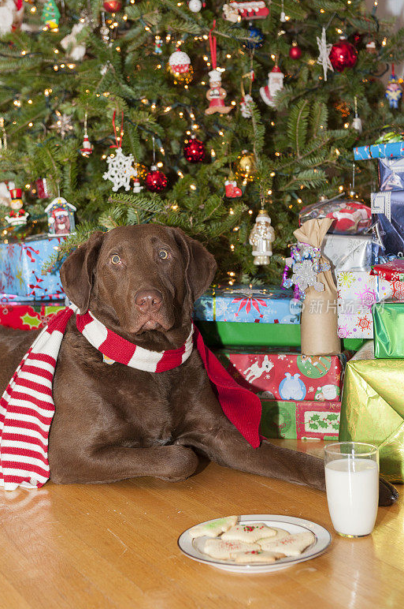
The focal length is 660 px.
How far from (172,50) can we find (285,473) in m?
2.47

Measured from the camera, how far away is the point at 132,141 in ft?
11.5

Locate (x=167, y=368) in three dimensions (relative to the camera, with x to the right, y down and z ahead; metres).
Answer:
(-0.13, 0.24, 2.53)

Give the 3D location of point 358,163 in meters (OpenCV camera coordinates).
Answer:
(0.99, -0.88, 4.13)

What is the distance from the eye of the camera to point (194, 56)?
4.18 meters

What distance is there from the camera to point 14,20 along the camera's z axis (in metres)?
3.88

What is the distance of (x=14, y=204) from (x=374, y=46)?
2451 mm

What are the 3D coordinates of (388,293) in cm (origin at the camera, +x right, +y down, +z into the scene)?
(78, -5, 274)

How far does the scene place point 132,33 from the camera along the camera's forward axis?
11.7 feet

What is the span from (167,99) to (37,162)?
815 mm

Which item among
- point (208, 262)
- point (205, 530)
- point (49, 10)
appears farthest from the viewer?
point (49, 10)

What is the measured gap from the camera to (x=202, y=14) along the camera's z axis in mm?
3664

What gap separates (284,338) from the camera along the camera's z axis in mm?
3114

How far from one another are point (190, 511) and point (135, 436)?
1.36ft

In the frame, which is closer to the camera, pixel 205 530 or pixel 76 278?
pixel 205 530

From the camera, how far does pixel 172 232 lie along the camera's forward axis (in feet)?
8.63

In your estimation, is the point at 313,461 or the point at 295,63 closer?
the point at 313,461

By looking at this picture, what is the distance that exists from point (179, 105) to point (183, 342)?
6.01 ft

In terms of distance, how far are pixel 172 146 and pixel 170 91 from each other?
402 millimetres

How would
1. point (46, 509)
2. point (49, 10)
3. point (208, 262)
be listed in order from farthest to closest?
point (49, 10), point (208, 262), point (46, 509)

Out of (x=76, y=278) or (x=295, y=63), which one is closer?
(x=76, y=278)

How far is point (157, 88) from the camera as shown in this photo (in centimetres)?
361

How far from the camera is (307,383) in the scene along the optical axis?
2900mm
